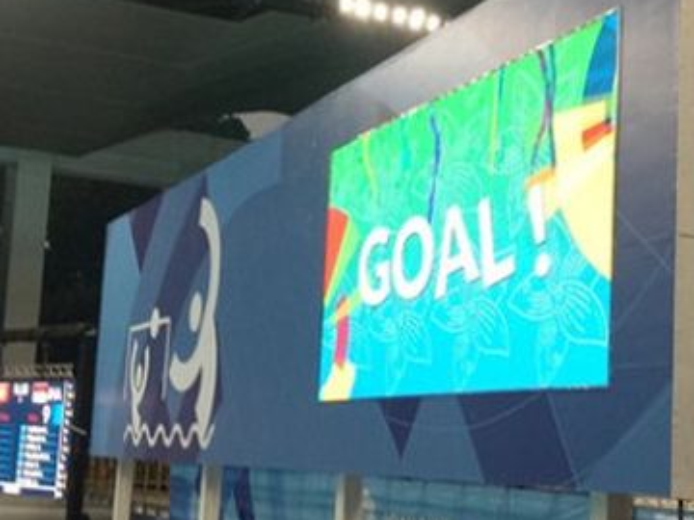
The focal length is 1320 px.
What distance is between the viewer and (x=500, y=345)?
633 centimetres

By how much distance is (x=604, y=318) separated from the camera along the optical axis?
550cm

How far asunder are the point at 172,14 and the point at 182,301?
20.4 feet

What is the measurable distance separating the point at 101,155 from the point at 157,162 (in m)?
1.13

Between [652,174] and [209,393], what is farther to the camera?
[209,393]

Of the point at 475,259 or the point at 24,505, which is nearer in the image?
the point at 475,259

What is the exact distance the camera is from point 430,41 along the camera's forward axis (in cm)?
756

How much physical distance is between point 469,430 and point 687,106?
6.99 feet

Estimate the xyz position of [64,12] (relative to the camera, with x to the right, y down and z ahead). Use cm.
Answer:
(-358, -314, 1684)

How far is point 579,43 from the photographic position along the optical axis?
5.94m

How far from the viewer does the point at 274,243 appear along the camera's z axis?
9.65 m

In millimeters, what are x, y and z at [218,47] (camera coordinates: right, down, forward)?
(-1758, -2929, 18146)

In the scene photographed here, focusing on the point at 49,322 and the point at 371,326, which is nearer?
the point at 371,326

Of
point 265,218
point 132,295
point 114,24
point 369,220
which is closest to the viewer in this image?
point 369,220

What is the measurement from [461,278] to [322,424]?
2.01 meters

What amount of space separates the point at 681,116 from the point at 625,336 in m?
0.92

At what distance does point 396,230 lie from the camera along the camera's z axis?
7548mm

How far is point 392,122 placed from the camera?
7.90m

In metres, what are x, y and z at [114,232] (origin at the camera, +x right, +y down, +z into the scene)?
(-2.59, -0.31, 14.82)

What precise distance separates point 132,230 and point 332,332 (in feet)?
20.2

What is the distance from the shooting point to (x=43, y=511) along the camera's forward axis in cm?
2117

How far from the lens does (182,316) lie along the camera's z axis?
38.4 ft

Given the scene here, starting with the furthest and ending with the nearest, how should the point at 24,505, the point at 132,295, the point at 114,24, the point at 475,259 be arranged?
the point at 24,505, the point at 114,24, the point at 132,295, the point at 475,259
